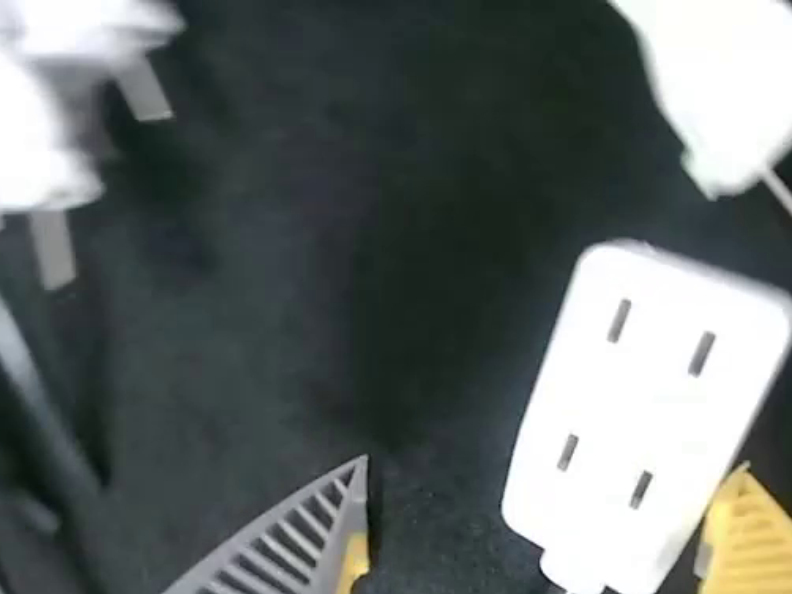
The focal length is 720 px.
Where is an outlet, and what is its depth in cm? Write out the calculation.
Location: (650, 416)
Edges: (532, 391), (731, 461)
Size in the image = √((731 − 532)² + (461 − 391)²) = 211 px
Physical size ≈ 3.4 cm
Depth = focal length × physical size / size in the image = 720 × 3.4 / 211 = 11.6 cm
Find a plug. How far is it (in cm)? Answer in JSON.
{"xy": [745, 79], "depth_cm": 11.0}
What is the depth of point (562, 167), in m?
0.121
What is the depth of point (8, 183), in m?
0.114
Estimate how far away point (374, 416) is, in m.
0.138
